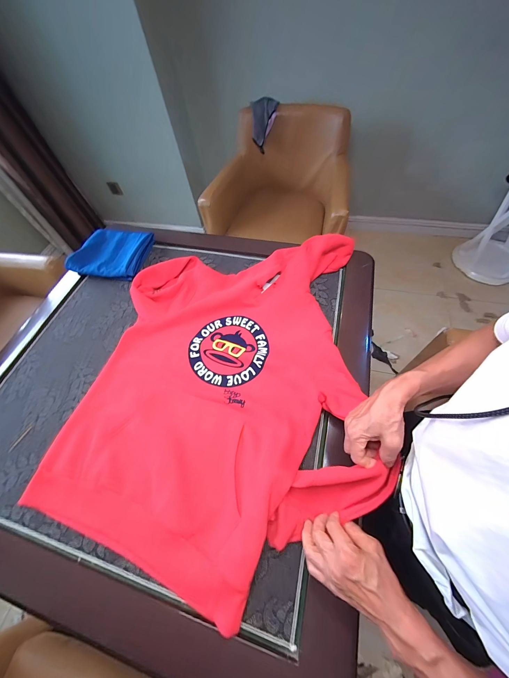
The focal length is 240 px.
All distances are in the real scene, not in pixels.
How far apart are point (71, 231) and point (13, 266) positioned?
0.806m

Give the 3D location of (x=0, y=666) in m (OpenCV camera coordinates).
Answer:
(-0.574, 0.739, 0.552)

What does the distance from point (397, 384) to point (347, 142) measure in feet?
4.071

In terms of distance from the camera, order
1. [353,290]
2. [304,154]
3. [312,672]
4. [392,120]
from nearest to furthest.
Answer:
[312,672] → [353,290] → [392,120] → [304,154]

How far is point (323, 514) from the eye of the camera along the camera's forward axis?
15.58 inches

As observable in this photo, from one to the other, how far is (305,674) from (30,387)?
74.7cm

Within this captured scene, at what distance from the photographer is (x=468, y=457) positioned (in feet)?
0.730

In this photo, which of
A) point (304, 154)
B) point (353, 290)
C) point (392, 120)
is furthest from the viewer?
point (304, 154)

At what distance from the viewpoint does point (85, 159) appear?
141.7 cm

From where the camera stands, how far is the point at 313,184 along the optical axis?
53.55 inches

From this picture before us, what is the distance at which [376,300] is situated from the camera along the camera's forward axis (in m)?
1.393

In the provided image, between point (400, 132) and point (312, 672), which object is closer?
point (312, 672)

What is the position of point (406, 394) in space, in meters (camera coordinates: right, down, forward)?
(0.217, 0.079, 0.350)

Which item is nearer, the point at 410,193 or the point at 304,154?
the point at 304,154

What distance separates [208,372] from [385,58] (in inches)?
39.97

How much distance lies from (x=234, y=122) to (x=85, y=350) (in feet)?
4.709

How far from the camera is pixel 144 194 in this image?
1.604 m

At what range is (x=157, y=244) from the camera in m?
0.808

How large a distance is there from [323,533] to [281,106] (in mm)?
1505

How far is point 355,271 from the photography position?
72.6 centimetres

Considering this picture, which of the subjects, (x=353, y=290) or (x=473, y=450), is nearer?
(x=473, y=450)

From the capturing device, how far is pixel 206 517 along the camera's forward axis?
1.399ft

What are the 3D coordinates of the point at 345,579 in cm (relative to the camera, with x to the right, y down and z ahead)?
(11.5, 30.6, 31.0)
